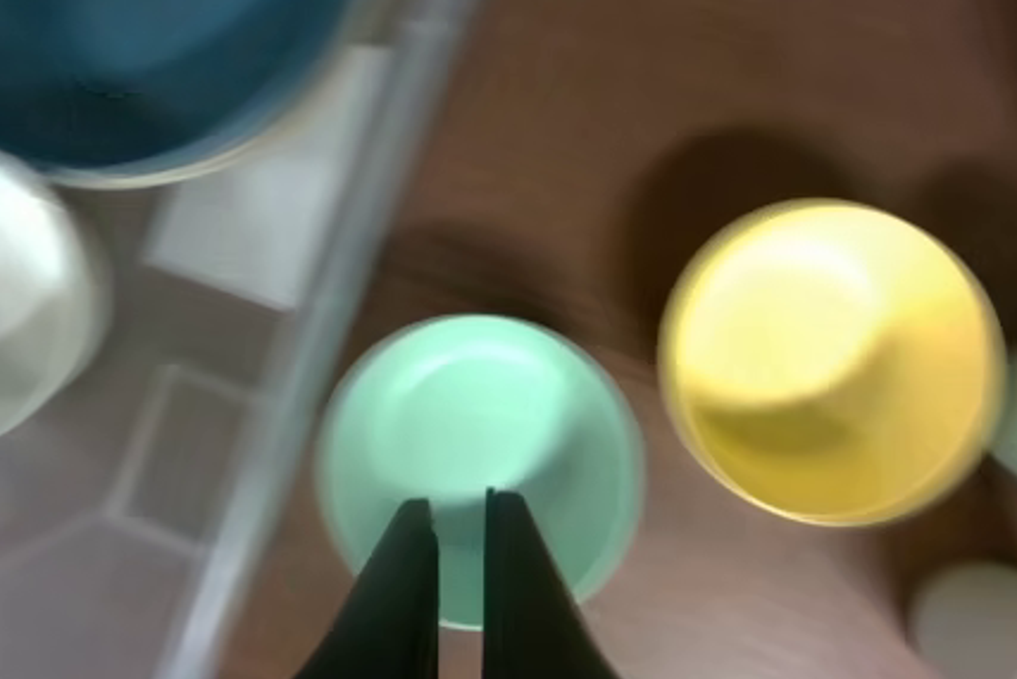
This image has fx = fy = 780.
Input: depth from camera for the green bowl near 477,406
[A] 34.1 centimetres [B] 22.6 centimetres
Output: A
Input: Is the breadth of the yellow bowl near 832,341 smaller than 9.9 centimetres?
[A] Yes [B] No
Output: B
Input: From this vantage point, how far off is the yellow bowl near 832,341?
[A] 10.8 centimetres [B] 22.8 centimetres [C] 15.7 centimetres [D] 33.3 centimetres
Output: D
